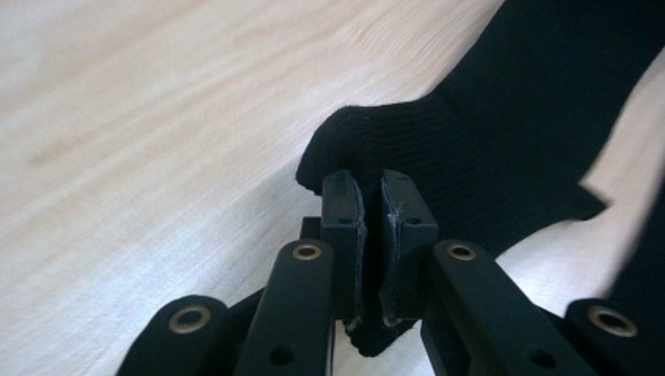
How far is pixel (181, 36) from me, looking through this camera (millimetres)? 195 mm.
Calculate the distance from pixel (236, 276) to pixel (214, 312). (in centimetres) 8.2 cm.
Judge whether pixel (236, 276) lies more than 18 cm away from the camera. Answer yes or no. No.
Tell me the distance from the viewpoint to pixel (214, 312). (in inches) 2.3 in.
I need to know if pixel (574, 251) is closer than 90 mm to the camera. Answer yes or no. No.
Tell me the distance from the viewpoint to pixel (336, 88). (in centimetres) 18.3 cm.
